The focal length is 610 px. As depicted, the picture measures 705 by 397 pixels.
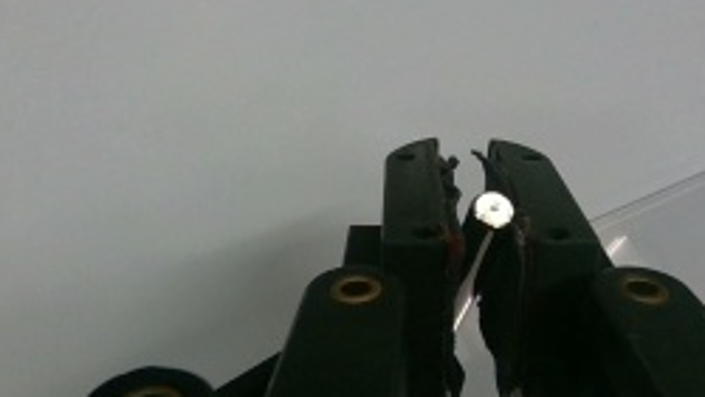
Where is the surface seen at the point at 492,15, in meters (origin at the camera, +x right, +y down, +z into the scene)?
(0.047, -0.061, 0.199)

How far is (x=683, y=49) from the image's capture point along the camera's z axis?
19.8cm

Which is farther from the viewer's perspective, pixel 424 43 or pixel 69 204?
pixel 424 43

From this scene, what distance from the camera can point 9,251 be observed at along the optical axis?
0.474 feet

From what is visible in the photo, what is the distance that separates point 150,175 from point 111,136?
17 mm

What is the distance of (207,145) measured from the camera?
0.164 metres

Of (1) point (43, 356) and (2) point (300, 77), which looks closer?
(1) point (43, 356)

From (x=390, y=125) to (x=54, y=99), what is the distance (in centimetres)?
9.0

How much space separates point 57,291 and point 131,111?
5.2 centimetres

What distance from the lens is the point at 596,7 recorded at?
20.6cm

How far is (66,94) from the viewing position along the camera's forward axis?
0.554 feet

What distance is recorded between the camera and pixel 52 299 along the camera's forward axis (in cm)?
13.9

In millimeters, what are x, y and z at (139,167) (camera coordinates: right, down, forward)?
(-53, -8, 158)

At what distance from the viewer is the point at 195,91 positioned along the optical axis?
173mm

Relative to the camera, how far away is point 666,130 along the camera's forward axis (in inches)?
6.99

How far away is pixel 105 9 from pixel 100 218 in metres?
0.073

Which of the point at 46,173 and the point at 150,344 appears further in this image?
the point at 46,173
